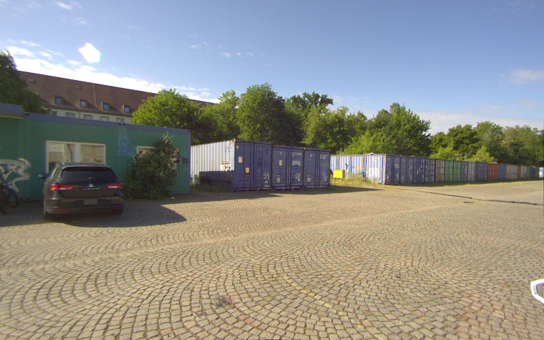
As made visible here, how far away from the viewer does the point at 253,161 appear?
15.5m

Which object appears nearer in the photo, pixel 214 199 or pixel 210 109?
pixel 214 199

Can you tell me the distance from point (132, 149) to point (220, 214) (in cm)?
622

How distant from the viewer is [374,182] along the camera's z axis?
22.9m

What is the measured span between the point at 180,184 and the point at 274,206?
5.78 meters

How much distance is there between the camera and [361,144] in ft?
114

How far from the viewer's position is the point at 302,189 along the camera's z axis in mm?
15943

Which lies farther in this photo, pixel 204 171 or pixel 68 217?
pixel 204 171

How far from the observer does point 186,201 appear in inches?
402

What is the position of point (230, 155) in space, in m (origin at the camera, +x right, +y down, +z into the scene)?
(-2.29, -0.82, 14.77)

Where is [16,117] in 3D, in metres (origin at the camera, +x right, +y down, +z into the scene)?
(-8.73, -1.79, 9.47)

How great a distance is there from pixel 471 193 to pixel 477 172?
1074 inches

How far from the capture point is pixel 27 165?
975 centimetres

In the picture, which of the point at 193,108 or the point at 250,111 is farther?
the point at 250,111

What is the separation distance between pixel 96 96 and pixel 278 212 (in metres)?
68.2

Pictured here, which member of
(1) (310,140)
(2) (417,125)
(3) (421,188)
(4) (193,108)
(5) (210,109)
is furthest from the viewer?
(2) (417,125)

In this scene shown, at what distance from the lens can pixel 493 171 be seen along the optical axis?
43.8 meters

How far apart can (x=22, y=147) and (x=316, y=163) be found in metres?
14.6

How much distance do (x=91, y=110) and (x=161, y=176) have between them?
59368mm

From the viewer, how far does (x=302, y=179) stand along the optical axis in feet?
58.5

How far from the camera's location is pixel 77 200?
21.7 feet

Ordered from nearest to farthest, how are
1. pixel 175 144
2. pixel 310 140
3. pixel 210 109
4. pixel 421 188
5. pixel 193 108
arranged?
pixel 175 144 → pixel 421 188 → pixel 193 108 → pixel 210 109 → pixel 310 140

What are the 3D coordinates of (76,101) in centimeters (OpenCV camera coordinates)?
(-4078, -1395, 5748)
